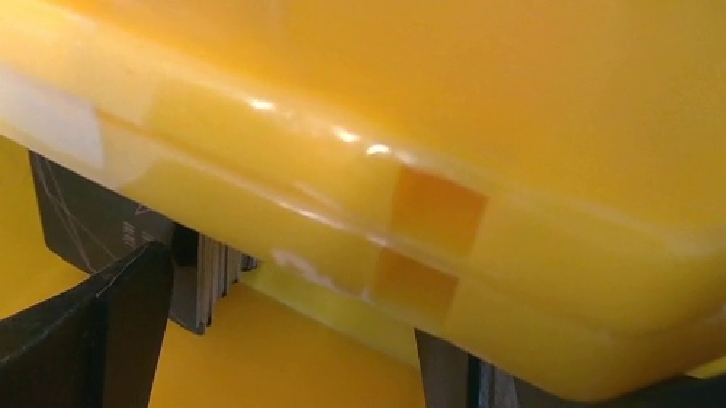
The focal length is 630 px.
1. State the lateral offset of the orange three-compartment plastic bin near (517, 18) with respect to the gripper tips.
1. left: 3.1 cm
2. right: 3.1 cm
2. right: 3.1 cm
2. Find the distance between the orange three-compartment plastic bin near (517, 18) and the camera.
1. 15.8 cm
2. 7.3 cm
2. 7.3 cm
